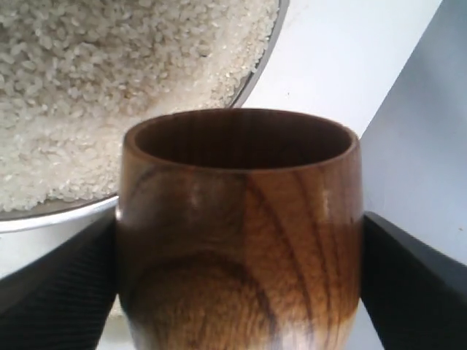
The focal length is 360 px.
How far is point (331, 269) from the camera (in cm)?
8.6
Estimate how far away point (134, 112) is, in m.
0.18
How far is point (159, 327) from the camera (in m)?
0.08
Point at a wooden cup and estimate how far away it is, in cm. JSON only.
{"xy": [238, 211], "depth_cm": 7.6}
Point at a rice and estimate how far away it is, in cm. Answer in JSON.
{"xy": [91, 67], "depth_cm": 14.7}
